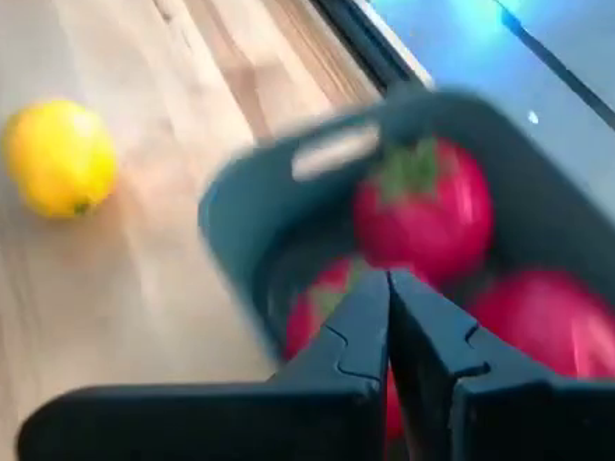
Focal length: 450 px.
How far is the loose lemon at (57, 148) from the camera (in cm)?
21.6
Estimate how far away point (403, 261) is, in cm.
19.2
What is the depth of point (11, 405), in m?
0.19
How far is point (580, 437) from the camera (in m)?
0.04
